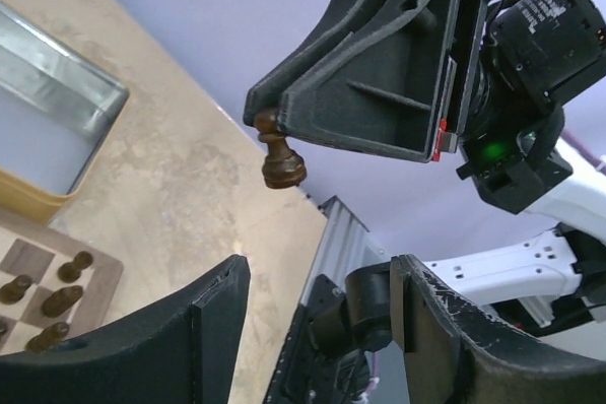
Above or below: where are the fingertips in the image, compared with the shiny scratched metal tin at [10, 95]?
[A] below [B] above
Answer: [A]
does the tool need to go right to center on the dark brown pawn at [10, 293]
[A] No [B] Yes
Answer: [A]
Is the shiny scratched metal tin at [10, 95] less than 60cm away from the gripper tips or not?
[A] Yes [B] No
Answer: [A]
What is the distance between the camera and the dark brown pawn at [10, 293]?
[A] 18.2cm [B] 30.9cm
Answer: [B]
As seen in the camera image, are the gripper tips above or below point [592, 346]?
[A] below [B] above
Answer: [B]
